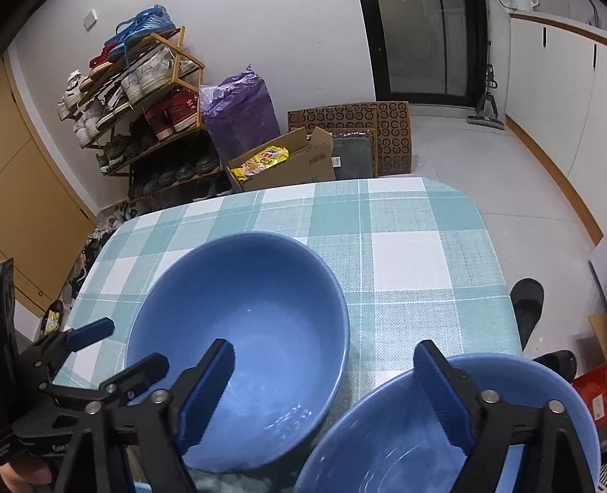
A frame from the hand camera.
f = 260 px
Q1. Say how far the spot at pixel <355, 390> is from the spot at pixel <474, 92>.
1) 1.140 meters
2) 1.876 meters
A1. 2

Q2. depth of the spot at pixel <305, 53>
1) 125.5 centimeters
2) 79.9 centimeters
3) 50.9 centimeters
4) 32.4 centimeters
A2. 2

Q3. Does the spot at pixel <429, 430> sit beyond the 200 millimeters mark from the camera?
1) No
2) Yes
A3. 1

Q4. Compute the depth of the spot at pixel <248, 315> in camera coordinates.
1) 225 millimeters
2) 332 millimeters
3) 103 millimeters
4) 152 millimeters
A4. 1

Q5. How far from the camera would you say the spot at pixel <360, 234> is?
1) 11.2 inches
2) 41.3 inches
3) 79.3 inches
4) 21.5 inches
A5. 1

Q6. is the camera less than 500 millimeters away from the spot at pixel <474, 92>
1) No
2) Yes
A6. 1

